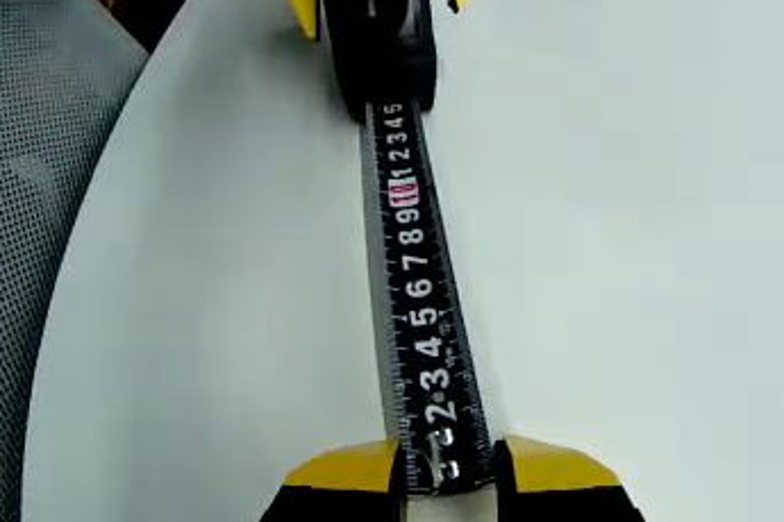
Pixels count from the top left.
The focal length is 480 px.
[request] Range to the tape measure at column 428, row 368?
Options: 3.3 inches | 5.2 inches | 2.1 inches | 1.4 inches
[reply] 5.2 inches
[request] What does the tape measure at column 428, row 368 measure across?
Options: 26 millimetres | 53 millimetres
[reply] 26 millimetres
